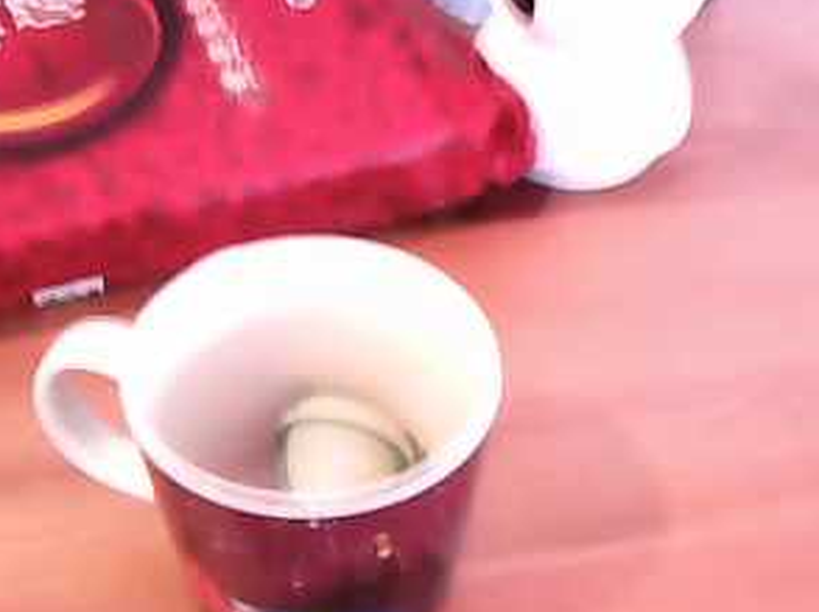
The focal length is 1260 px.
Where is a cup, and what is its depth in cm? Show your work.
Position in the image: (308, 579)
Endpoints: (178, 276), (446, 580)
Apparent size = √((446 - 178)² + (580 - 276)²) = 405 px
Physical size ≈ 9.5 cm
Distance = focal length · physical size / apparent size = 1260 · 9.5 / 405 = 29.6 cm
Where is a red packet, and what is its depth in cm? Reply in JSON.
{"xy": [29, 113], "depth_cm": 38.4}
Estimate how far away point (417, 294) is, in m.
0.30
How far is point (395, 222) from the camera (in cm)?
43.4
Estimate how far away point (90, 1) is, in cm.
41.8
